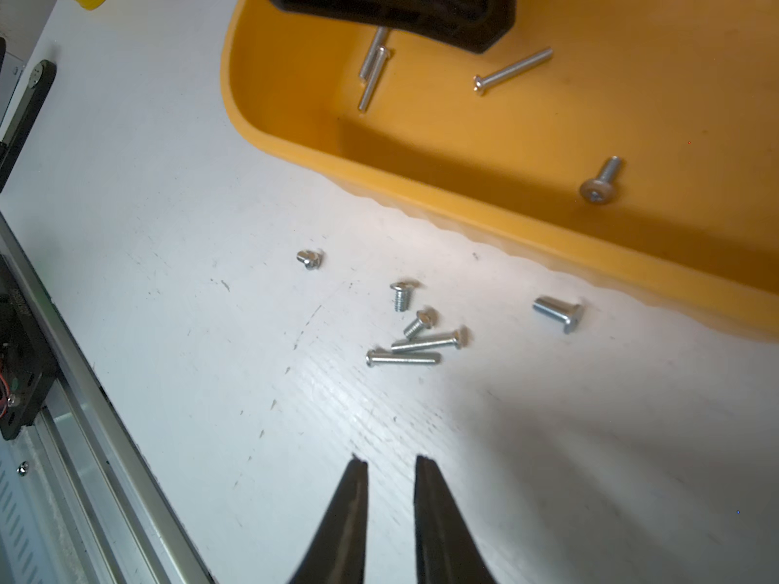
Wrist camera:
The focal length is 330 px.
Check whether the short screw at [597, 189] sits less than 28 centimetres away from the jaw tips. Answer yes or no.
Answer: yes
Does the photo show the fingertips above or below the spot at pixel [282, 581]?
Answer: above
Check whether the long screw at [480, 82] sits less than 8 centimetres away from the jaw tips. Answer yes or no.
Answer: no
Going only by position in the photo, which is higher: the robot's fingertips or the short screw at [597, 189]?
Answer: the short screw at [597, 189]
